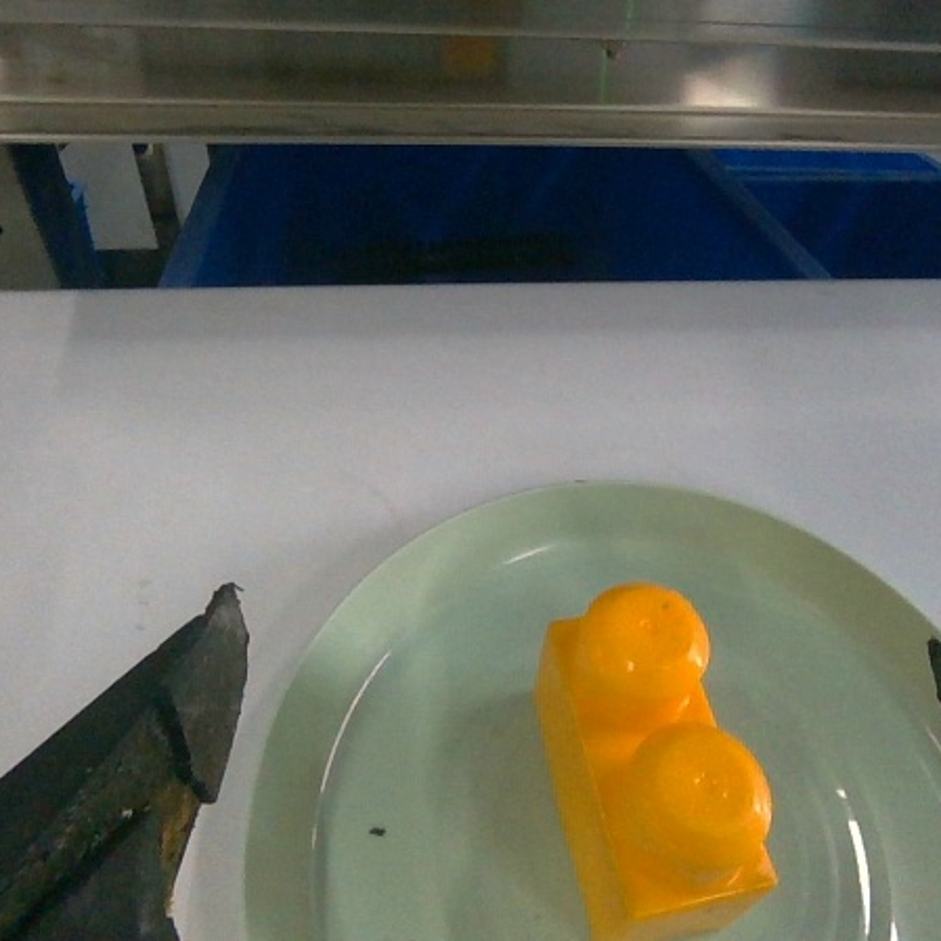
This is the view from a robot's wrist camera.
Need to align with the plate at (430,732): what's my horizontal and vertical correction? Measure in cm. Round it. Digits only. Positive means right and up.
[-3, -9]
Distance from the jaw tips to the plate at (430,732) along the approach axis? Measure in cm. Round it. Digits only.
7
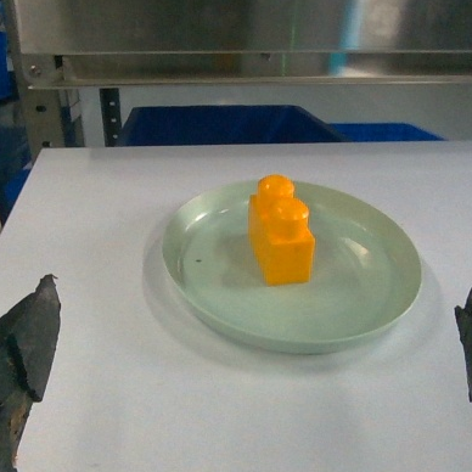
Distance from the jaw tips to the orange-yellow block along the approach axis? Measure in cm. Round it. Digits only.
19
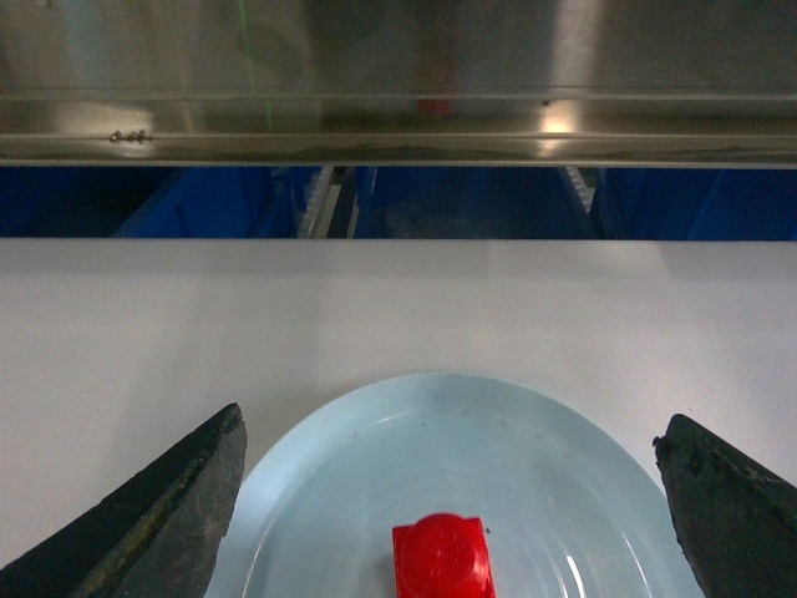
Distance from the jaw tips to the red single-stud block along the approach axis? Measure in cm. Round it. Digits only.
1
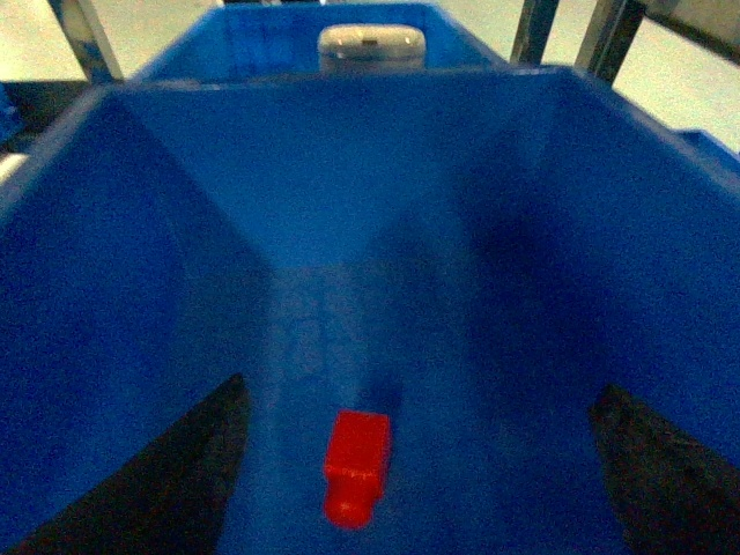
Distance from the jaw tips to the red block along the approach axis? Measure in cm. Round it. Digits only.
8
